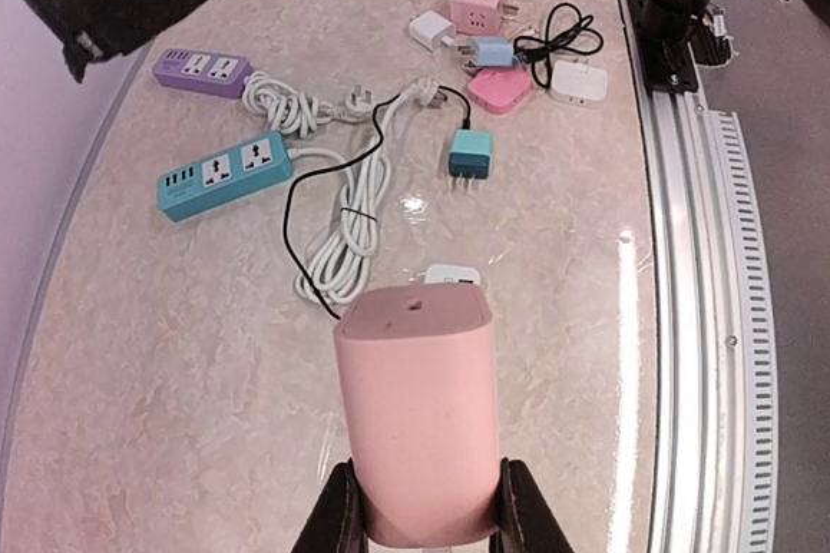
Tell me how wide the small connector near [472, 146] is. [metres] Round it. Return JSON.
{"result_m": 0.04}

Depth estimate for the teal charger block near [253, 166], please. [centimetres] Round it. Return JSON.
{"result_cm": 52}

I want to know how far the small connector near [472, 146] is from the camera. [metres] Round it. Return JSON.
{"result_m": 0.51}

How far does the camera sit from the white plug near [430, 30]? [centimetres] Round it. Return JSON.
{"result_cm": 59}

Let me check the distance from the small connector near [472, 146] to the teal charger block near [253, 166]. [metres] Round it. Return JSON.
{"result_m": 0.23}

